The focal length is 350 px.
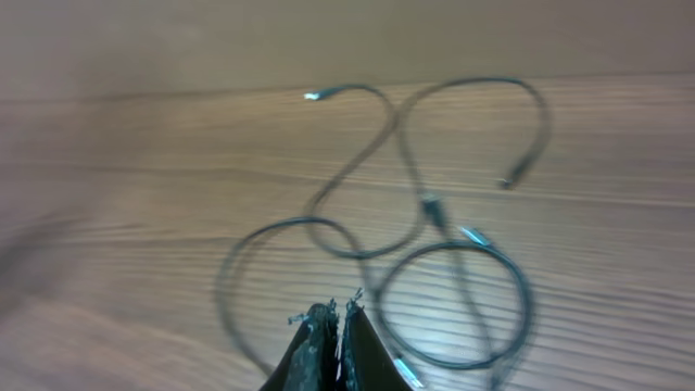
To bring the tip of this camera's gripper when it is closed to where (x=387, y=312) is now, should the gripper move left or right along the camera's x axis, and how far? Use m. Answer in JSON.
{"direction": "right", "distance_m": 0.041}

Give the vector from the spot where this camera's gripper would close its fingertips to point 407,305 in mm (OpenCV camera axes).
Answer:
(60, 70, 236)

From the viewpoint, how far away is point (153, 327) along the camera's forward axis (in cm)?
39.2

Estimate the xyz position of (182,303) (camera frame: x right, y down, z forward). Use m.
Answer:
(-0.183, 0.124, 0.397)

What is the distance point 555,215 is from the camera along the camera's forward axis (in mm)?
338

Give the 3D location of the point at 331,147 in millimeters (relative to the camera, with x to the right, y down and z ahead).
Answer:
(-16, -61, 461)

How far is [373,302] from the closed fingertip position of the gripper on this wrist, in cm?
25.7

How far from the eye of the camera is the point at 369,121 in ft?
1.536

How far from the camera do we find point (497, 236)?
0.342m

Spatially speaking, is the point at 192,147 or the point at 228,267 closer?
the point at 228,267

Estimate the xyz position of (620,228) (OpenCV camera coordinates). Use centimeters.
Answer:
(25.0, 3.2, 31.6)

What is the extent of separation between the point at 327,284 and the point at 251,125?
28.4cm

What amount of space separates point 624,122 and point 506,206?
0.161 meters

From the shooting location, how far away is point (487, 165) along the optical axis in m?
0.386

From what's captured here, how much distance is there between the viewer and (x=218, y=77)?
0.579 meters

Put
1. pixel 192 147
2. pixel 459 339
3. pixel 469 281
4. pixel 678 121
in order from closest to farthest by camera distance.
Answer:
1. pixel 459 339
2. pixel 469 281
3. pixel 678 121
4. pixel 192 147

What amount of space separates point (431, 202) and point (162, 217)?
356mm

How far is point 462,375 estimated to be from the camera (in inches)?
11.40

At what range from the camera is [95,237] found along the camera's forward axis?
0.494 meters

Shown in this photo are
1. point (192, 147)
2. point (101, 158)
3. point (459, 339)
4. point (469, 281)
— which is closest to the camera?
point (459, 339)

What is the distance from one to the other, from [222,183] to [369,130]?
213mm

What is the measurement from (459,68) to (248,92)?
1.087ft

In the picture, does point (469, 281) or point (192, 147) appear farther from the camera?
point (192, 147)

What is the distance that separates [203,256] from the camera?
0.424 metres

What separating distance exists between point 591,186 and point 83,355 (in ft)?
1.891

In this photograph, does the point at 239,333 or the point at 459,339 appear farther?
the point at 239,333

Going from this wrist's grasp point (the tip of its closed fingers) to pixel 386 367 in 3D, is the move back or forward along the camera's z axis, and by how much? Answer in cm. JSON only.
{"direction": "back", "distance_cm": 3.3}
